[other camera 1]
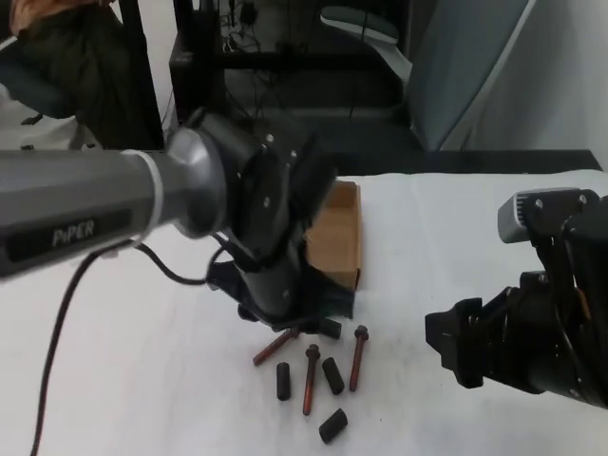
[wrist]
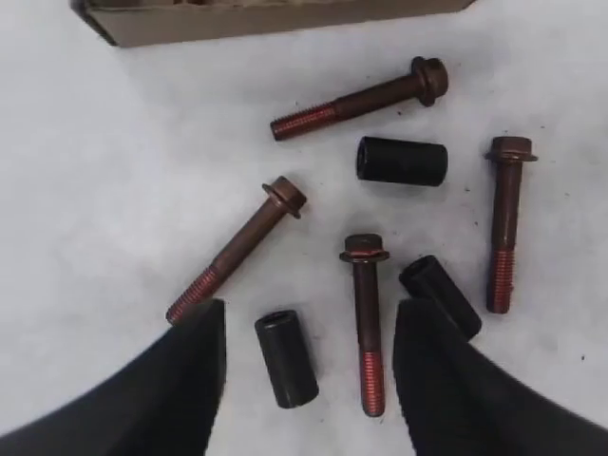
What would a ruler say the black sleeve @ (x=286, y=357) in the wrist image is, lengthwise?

3.7 cm.

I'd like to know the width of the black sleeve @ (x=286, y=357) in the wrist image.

1.8 cm.

